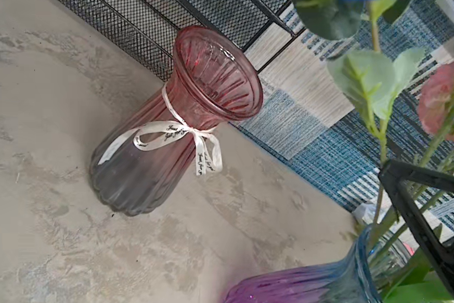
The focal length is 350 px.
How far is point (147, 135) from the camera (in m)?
0.339
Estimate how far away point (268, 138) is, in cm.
70.4
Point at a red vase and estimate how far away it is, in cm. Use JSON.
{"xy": [200, 105], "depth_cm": 30.9}
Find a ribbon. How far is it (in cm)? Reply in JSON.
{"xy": [169, 131], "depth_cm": 32.6}
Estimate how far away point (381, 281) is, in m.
0.340
